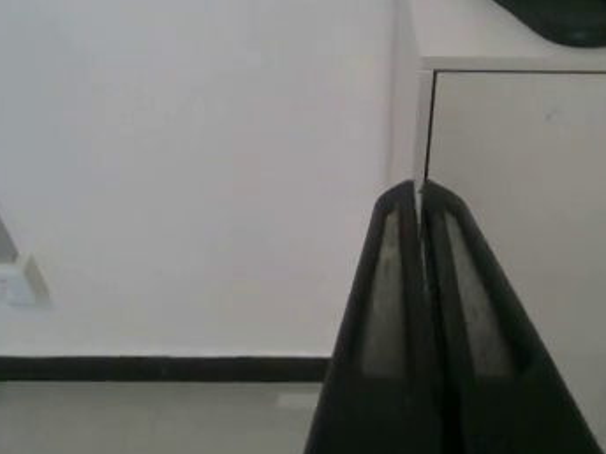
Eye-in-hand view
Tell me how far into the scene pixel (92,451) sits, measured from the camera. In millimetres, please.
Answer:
959
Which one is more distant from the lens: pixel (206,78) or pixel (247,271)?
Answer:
pixel (247,271)
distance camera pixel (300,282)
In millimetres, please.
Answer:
872
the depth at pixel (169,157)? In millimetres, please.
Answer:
743
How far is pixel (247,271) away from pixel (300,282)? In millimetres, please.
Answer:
80
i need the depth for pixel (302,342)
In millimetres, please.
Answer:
963
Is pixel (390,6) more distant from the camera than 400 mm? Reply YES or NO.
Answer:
YES.
